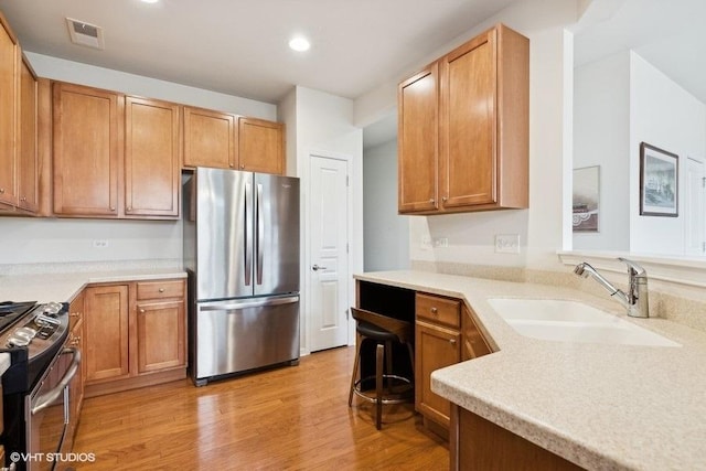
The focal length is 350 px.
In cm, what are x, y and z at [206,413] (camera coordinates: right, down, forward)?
(-99, 120, 239)

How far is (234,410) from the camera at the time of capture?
241 centimetres

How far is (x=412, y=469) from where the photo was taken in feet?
5.93

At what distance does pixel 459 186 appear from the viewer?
89.0 inches

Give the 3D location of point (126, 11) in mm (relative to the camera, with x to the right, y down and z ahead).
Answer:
(-1499, -1480, 2334)

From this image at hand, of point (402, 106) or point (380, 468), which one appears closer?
point (380, 468)

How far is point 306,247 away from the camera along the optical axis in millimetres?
3592

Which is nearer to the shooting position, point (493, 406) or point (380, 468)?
point (493, 406)

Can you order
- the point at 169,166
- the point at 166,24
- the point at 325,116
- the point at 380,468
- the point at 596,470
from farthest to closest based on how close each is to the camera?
1. the point at 325,116
2. the point at 169,166
3. the point at 166,24
4. the point at 380,468
5. the point at 596,470

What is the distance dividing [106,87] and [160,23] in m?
1.10

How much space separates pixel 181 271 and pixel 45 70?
6.52 ft

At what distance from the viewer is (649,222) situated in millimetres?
3029

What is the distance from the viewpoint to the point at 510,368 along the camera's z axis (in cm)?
79

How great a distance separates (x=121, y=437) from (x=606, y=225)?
383 cm

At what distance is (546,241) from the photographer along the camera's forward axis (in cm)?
212

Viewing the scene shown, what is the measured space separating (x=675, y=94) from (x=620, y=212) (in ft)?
5.70

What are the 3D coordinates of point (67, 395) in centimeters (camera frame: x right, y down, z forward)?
(-127, 71, 158)

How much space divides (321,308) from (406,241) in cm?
209

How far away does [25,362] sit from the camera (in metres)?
1.06

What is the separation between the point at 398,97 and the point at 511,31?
917mm

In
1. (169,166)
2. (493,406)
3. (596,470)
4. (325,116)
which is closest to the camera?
(596,470)

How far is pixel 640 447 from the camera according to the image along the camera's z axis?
0.49 m

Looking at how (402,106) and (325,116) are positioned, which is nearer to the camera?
(402,106)
